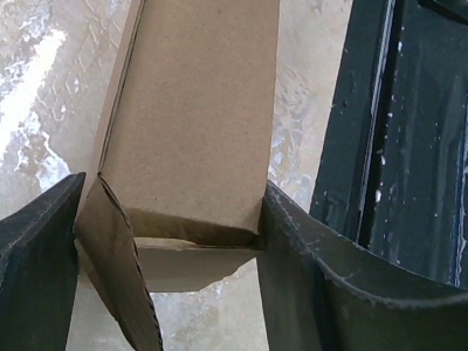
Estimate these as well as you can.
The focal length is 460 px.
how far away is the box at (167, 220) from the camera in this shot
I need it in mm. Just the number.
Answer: 124
